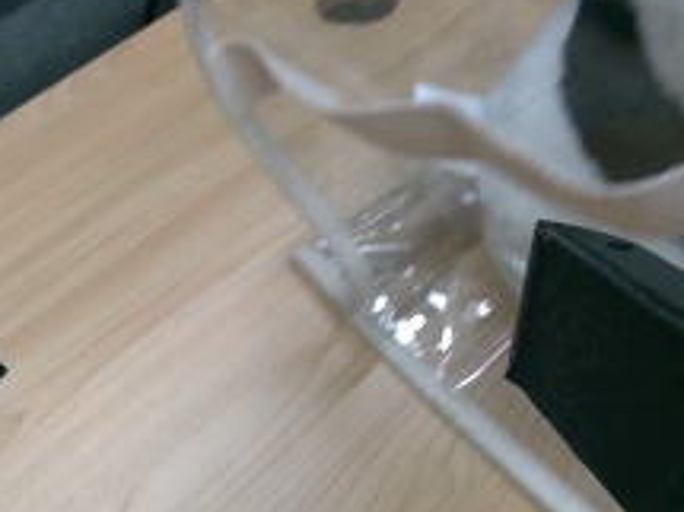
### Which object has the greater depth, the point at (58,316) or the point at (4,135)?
point at (4,135)

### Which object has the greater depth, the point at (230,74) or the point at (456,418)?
point at (456,418)

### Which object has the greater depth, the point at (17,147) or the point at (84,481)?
point at (17,147)

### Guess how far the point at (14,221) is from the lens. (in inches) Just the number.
13.5

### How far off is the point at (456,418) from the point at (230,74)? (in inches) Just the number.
6.1

